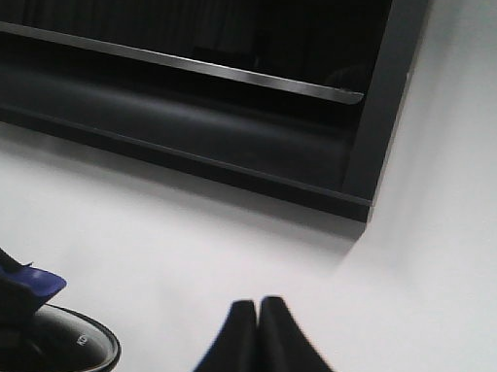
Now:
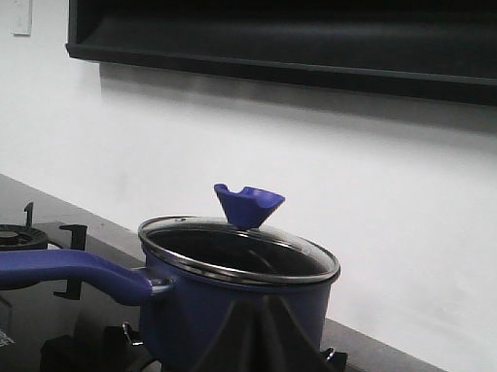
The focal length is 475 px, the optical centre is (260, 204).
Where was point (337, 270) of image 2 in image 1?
[116, 355]
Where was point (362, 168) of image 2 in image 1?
[161, 236]
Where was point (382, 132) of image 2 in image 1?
[182, 204]
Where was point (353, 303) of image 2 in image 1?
[145, 369]
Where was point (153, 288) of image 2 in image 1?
out of view
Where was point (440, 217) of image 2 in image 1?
[227, 287]
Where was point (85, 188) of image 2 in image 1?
out of view
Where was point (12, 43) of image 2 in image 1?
out of view
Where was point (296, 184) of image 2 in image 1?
[94, 246]
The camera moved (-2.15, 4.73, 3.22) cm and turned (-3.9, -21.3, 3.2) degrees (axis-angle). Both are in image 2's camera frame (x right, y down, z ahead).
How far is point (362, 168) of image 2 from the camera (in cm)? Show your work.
Match in image 1: (161, 236)
Lens distortion: small
With the camera's turn undone = (161, 236) rotated by (3.9, 21.3, -3.2) degrees = (341, 204)
Disparity in y = 204 − 168 = 36 px
Pixels from centre = 204 − 204 = 0 px
Depth = (focal length × move down − pixels from centre × move ahead) ÷ disparity = (475 × 4.73 − 0 × 3.22) ÷ 36 = (2246.75 − 0) ÷ 36 = 2246.75 ÷ 36 = 62.4 cm
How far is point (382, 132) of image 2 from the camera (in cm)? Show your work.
Match in image 1: (182, 204)
Lens distortion: small
With the camera's turn undone = (182, 204) rotated by (3.9, 21.3, -3.2) degrees = (360, 170)
Disparity in y = 170 − 132 = 38 px
Pixels from centre = 170 − 204 = -34 px
Depth = (focal length × move down − pixels from centre × move ahead) ÷ disparity = (475 × 4.73 − (-34) × 3.22) ÷ 38 = (2246.75 − (-109.48)) ÷ 38 = 2356.23 ÷ 38 = 62.0 cm
